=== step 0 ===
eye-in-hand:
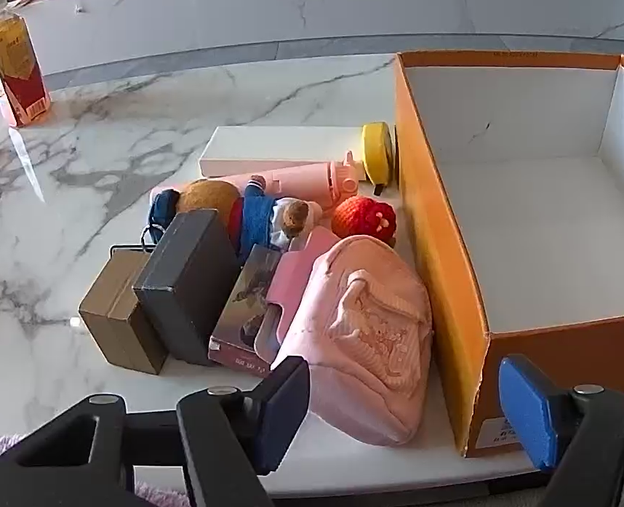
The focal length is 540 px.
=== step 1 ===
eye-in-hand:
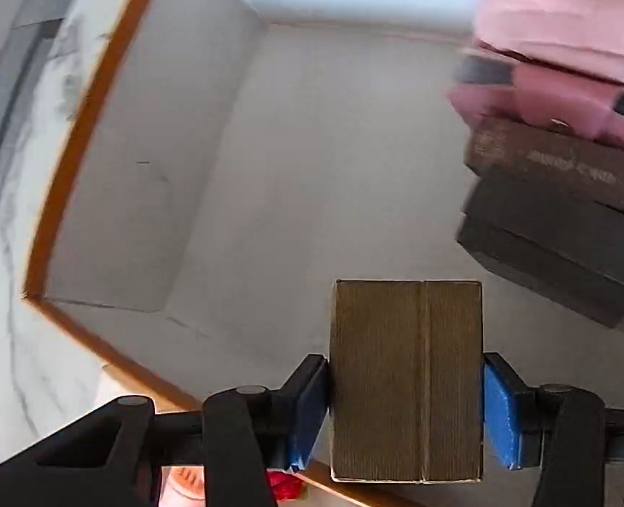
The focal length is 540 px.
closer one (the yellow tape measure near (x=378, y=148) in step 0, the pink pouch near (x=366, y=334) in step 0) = pink pouch
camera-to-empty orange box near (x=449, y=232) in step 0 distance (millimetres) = 264
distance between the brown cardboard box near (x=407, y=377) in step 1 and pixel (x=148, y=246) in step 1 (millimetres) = 221
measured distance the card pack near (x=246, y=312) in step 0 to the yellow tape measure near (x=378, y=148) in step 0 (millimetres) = 194
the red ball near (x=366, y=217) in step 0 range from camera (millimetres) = 382
